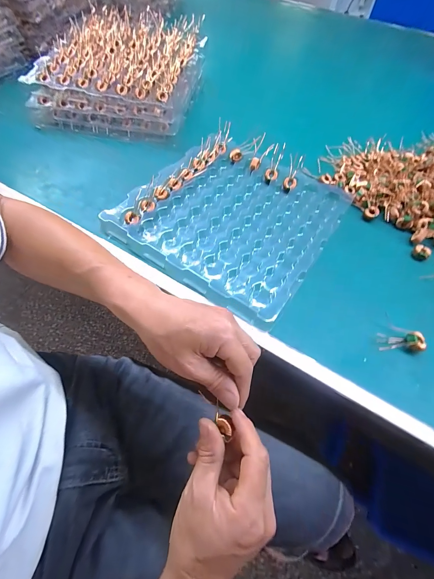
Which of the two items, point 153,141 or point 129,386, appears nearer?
point 129,386

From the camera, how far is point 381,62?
907 millimetres

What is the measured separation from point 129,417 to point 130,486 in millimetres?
83

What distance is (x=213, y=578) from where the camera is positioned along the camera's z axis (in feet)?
0.627

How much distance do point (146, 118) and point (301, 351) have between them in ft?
1.582

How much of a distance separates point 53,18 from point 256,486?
0.963 m

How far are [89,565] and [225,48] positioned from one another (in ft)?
4.918

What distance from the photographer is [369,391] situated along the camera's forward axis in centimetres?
28.5

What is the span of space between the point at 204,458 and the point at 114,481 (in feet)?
0.524

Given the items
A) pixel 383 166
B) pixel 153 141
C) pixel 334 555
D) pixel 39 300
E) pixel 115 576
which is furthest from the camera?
pixel 39 300

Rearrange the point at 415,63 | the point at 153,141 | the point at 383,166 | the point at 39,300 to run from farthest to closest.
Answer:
the point at 39,300 > the point at 415,63 > the point at 153,141 > the point at 383,166

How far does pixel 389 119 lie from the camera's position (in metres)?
1.060

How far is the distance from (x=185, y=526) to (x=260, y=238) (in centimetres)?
31.7

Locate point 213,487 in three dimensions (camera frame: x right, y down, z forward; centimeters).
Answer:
(-0.3, 16.1, 21.3)

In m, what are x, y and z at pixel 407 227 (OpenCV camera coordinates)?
(0.295, -0.095, 0.404)

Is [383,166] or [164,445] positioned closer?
[164,445]

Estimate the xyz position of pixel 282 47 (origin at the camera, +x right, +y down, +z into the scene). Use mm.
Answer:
(245, -907, 978)

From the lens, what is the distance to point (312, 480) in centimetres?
30.5

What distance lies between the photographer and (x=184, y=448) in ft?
1.058

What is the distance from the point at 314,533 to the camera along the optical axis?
0.934ft

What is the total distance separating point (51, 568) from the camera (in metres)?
0.255

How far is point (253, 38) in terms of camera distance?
39.49 inches
